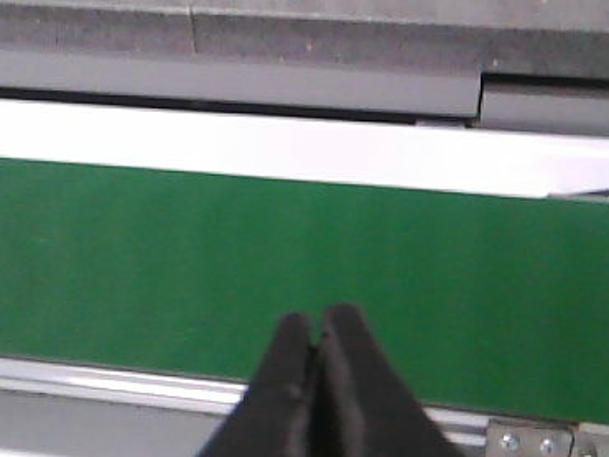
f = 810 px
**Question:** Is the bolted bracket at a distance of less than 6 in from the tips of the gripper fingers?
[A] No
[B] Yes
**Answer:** [A]

